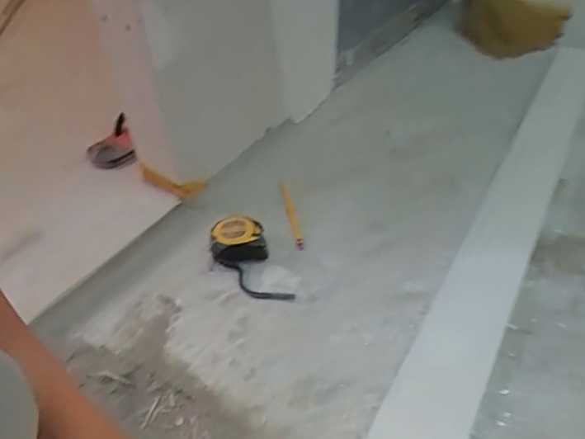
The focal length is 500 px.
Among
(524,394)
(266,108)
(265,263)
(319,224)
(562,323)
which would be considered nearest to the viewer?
(524,394)

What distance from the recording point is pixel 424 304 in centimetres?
63.7

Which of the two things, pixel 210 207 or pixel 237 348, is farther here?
pixel 210 207

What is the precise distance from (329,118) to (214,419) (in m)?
0.70

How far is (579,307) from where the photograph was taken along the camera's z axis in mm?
614

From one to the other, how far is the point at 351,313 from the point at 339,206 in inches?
9.45

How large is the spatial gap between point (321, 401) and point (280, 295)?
15.7 centimetres

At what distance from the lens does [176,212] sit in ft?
2.72

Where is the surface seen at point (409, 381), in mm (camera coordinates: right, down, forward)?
(136, 189, 583)

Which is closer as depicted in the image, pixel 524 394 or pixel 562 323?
pixel 524 394

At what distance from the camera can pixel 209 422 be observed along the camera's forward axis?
0.54m

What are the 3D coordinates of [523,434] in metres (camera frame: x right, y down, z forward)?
(0.234, 0.218, 0.507)

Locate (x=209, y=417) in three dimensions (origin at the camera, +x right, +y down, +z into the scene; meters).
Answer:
(-0.090, 0.216, 0.545)

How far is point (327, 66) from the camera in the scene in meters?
1.07

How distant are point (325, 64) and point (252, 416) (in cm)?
75.9

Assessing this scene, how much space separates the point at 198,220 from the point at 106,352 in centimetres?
26.5

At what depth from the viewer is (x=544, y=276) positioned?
65.6cm

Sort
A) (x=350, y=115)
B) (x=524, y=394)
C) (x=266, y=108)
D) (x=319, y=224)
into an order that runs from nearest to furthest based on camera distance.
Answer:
(x=524, y=394) < (x=319, y=224) < (x=266, y=108) < (x=350, y=115)

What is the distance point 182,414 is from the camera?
554mm

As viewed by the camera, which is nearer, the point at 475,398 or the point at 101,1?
the point at 475,398

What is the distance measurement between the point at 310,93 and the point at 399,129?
20.2cm

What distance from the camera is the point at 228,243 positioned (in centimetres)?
71.0

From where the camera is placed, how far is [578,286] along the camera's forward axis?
63.7cm
